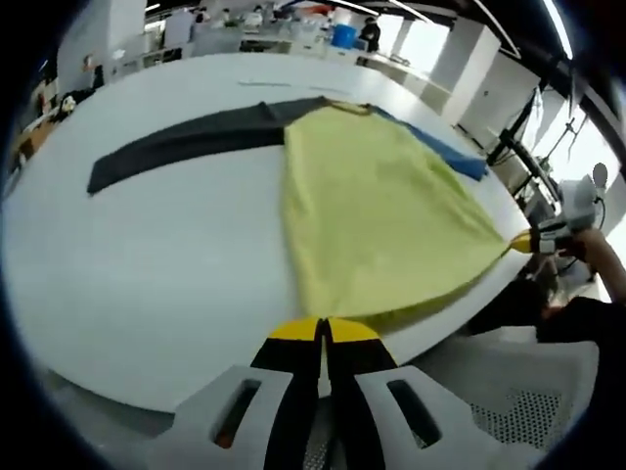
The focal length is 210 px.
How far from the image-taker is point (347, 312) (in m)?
0.16

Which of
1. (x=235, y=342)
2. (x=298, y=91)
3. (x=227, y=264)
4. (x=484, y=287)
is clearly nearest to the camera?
(x=235, y=342)

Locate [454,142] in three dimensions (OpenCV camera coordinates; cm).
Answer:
(40.0, -26.6, 49.2)

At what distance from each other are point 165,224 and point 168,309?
0.08m

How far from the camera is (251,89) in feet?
1.20

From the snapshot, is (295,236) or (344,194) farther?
(344,194)

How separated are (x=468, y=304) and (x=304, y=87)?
0.54 m

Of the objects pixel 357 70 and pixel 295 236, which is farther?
pixel 357 70

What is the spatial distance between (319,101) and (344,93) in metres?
0.14

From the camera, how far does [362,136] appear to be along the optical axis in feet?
1.04

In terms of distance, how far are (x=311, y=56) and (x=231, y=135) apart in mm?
2306

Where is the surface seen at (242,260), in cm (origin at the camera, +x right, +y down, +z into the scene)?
(-6.6, 2.5, 16.2)

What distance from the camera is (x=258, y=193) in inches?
8.11

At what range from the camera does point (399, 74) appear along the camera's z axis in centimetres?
224.9

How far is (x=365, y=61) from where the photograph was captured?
2.67m

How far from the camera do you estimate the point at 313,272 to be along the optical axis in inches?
6.73

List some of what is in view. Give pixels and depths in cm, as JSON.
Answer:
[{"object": "white table", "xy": [148, 255], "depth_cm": 13.8}, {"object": "garment", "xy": [377, 201], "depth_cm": 23.5}]

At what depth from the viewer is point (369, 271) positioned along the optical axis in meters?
0.18
